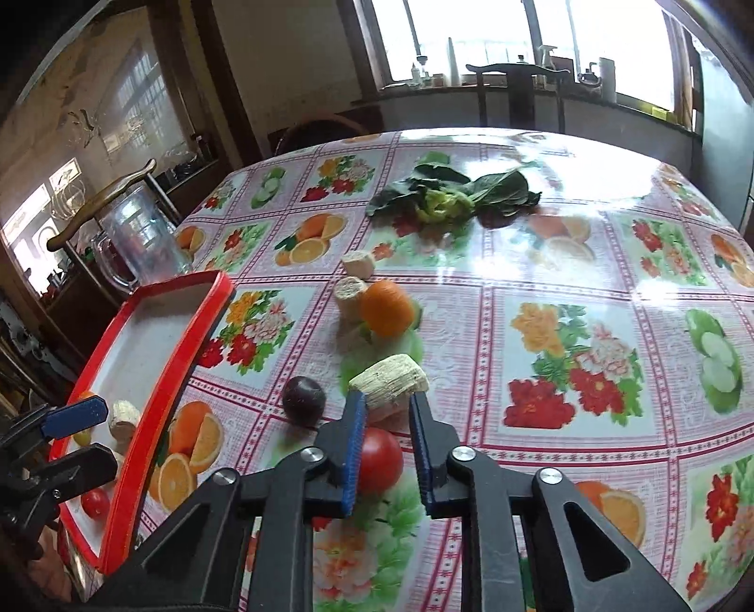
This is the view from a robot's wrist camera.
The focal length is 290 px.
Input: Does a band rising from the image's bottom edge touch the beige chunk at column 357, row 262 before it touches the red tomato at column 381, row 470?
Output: no
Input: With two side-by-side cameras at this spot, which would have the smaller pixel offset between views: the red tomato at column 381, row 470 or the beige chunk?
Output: the beige chunk
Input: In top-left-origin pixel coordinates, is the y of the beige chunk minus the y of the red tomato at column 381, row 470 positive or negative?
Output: negative
